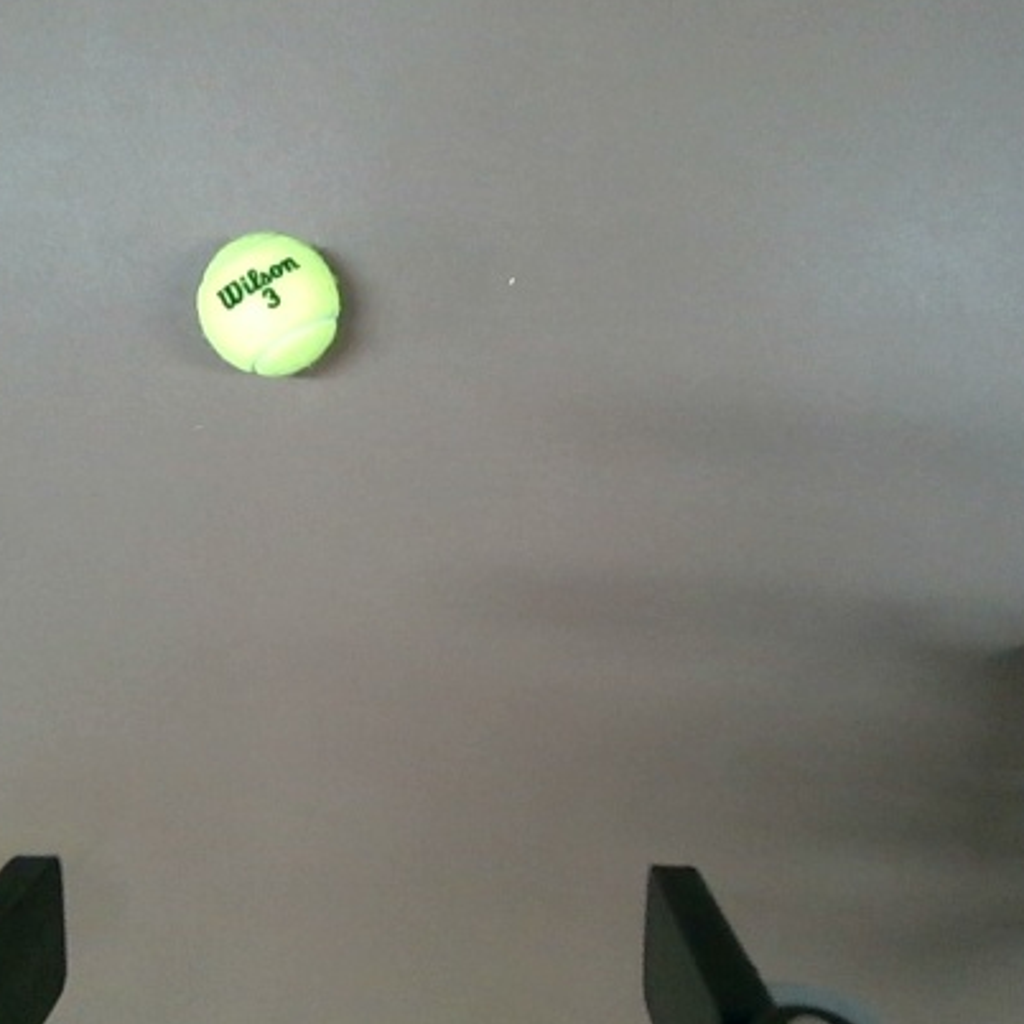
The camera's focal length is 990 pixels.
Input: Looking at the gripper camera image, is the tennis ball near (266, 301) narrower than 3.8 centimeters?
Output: no
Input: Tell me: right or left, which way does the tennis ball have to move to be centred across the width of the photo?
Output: right
